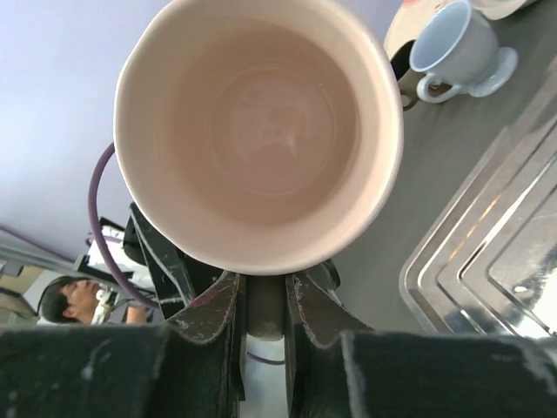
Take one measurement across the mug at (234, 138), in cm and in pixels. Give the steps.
True size ≈ 8.4 cm
Opposite edges: (115, 138), (402, 138)
Size in pixels = 402 - 115 = 287 px
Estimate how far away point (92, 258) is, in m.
0.511
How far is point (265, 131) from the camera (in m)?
0.141
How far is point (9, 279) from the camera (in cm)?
74.1
